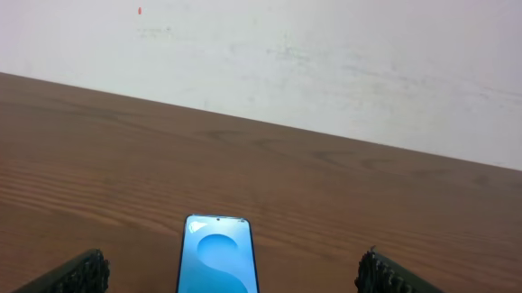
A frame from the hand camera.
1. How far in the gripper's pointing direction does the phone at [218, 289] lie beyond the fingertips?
About 11.8 cm.
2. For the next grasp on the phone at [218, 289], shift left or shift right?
Left.
